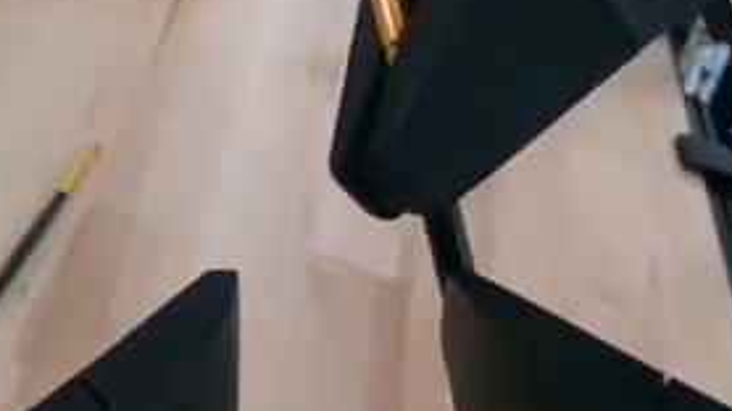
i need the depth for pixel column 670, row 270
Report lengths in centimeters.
47.7 centimeters
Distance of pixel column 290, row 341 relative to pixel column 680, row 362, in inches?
8.3 inches
